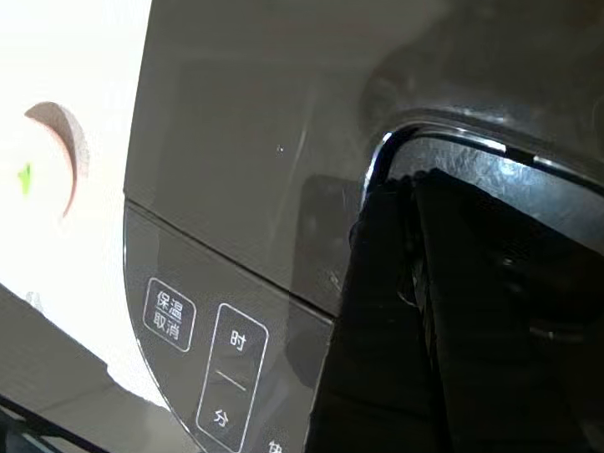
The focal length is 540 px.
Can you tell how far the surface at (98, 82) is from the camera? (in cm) 46.1 centimetres
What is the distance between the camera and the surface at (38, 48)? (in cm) 49.7 centimetres
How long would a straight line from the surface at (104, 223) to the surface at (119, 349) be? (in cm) 10.5 centimetres
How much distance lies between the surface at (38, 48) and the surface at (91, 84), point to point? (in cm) 7.5 centimetres
